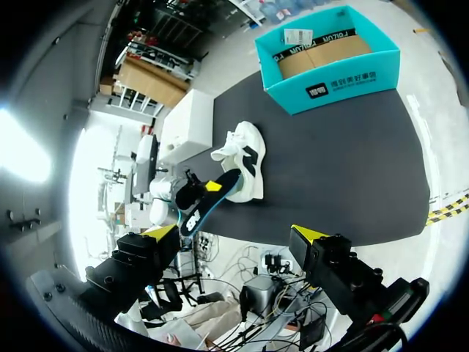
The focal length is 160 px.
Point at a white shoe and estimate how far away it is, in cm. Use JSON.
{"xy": [243, 152], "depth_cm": 48.3}
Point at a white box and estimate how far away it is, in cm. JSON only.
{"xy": [187, 126], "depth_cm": 65.2}
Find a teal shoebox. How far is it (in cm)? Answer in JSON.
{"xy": [306, 75], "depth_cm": 28.1}
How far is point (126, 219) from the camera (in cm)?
337.4
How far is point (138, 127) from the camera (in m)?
4.570
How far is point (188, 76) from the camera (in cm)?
311.3
